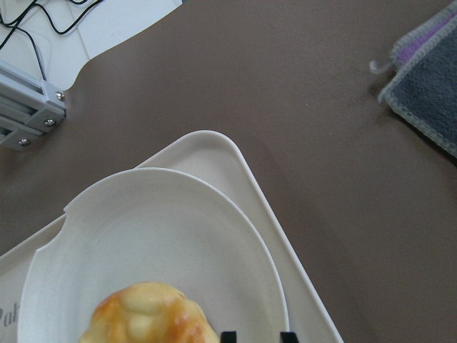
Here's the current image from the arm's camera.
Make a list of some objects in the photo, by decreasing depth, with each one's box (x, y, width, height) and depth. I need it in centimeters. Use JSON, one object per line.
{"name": "white tray", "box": [0, 131, 343, 212], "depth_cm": 24.4}
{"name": "white plate", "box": [18, 168, 270, 175], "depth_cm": 23.6}
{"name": "gray cloth", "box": [380, 16, 77, 141], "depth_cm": 19.7}
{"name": "golden brown bread", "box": [79, 282, 140, 61], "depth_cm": 18.6}

